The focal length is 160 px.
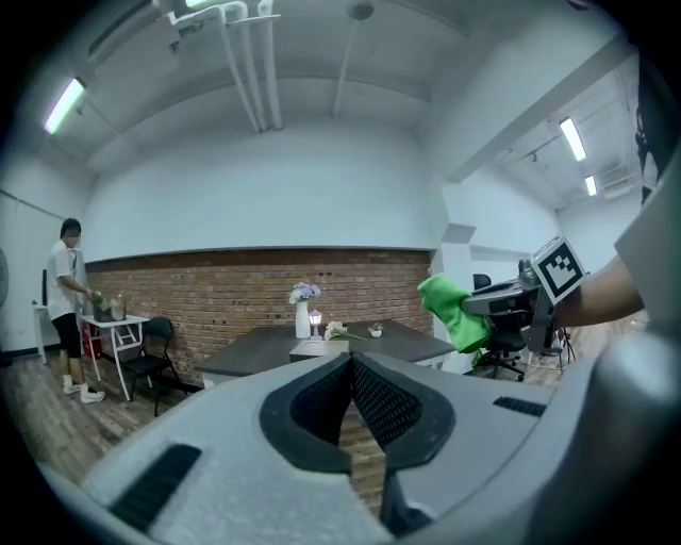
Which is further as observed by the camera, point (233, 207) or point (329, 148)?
point (329, 148)

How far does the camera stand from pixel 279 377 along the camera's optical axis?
75 millimetres

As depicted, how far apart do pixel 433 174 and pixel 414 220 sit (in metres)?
0.662

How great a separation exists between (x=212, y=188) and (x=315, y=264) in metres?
1.238

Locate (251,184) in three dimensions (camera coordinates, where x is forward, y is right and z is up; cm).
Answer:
(121.7, -84.0, 79.3)

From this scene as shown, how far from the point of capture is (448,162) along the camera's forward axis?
50.72 inches

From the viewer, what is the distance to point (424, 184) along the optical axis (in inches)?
59.74

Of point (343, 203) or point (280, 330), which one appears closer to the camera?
point (280, 330)

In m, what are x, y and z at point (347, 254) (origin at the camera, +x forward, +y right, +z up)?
(1.441, 0.018, 0.163)

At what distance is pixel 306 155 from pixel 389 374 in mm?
1770

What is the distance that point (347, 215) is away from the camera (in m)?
1.329

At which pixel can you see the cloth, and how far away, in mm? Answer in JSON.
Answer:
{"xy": [452, 310], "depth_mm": 247}

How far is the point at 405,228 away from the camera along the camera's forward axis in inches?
55.67

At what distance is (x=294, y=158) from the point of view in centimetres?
130.8

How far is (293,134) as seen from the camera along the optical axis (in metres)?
1.335

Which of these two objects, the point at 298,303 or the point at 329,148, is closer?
the point at 298,303

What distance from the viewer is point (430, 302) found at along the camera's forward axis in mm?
269

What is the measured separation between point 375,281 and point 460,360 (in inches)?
48.49
